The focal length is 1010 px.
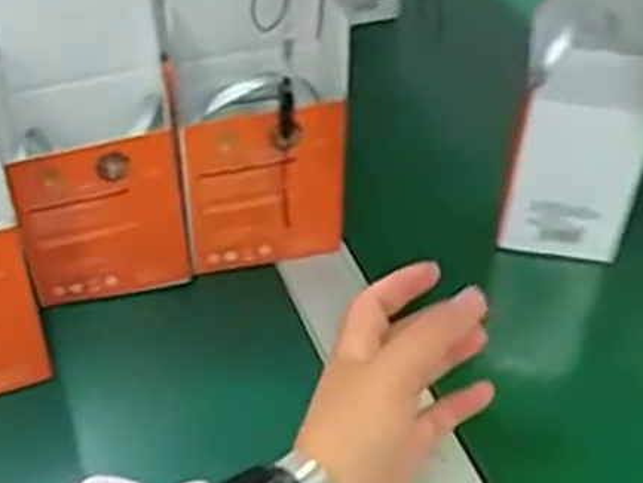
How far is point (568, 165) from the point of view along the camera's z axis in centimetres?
55.8

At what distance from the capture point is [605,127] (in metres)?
0.54

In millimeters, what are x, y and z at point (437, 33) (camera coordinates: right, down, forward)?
(89, -164, 837)

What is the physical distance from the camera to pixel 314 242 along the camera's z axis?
578 millimetres

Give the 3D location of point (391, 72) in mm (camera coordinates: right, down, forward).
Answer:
(54, -137, 848)

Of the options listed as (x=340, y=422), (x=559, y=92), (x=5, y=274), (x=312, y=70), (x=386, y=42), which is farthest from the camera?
(x=386, y=42)

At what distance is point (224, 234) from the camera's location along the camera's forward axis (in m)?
0.56

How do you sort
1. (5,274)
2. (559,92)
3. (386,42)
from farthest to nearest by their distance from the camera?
(386,42) > (559,92) > (5,274)

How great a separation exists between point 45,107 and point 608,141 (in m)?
0.30

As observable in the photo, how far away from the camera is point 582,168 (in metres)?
0.56

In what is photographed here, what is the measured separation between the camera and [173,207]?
534 mm

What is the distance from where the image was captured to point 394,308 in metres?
0.47

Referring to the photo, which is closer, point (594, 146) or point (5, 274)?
point (5, 274)

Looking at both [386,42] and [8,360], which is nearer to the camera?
[8,360]

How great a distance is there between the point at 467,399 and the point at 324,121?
157 millimetres

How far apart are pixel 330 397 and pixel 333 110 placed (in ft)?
0.55

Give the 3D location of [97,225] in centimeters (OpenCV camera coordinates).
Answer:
(-11.8, -0.9, 52.3)

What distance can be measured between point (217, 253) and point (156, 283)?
3.8 centimetres

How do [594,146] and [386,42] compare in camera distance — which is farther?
[386,42]

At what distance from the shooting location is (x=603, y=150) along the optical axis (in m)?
0.55

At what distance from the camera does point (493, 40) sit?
33.87 inches

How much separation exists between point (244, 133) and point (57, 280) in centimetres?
13.0

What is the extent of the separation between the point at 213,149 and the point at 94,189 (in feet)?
0.21
